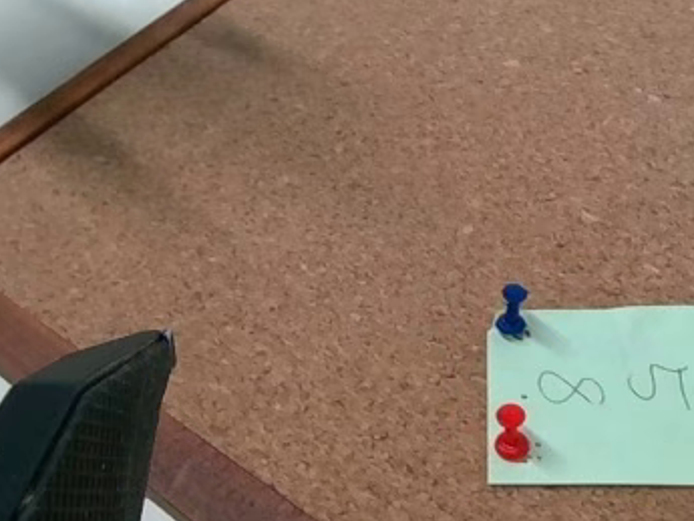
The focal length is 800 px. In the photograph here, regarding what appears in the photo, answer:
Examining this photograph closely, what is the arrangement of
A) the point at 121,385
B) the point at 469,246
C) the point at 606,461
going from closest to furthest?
1. the point at 121,385
2. the point at 606,461
3. the point at 469,246

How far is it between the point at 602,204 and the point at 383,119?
0.277ft

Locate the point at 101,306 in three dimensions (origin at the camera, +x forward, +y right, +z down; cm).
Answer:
(24.0, -7.4, 1.4)

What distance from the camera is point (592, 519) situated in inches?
6.73

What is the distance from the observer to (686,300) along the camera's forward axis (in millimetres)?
205

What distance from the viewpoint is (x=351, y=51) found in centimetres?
31.2

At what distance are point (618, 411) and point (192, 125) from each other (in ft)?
0.608

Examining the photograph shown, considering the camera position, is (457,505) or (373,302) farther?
(373,302)

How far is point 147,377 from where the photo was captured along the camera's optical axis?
95 mm

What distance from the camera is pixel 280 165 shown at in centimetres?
27.1

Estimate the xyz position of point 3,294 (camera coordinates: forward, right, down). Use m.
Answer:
(0.250, -0.108, 0.011)

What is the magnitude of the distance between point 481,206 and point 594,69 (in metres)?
0.077

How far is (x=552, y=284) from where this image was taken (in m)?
0.217

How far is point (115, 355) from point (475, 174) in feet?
0.588

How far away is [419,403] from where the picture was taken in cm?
19.8

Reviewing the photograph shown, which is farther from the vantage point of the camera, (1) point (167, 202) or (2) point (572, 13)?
(2) point (572, 13)

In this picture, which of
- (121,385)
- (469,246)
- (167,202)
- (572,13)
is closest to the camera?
(121,385)

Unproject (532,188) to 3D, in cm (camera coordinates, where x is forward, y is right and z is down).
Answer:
(24.3, 5.7, -2.2)

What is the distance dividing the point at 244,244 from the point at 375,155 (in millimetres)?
54

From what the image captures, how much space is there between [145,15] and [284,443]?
0.816 ft

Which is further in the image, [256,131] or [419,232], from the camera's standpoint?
[256,131]

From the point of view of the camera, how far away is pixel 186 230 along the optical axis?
0.844 ft

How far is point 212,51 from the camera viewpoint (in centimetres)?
33.1
